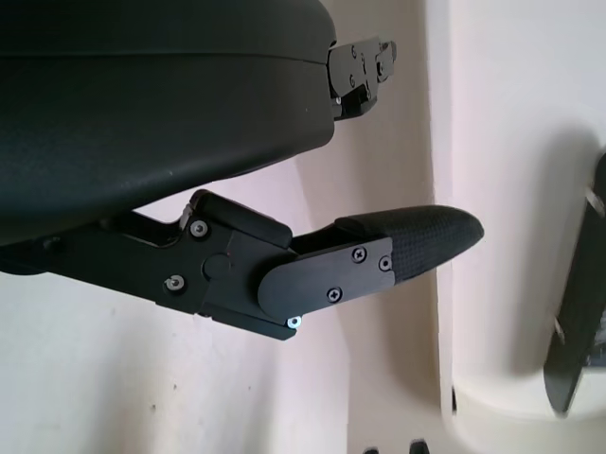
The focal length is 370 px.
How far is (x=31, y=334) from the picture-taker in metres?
0.17

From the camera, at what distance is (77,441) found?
7.22 inches

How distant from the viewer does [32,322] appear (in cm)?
16.9
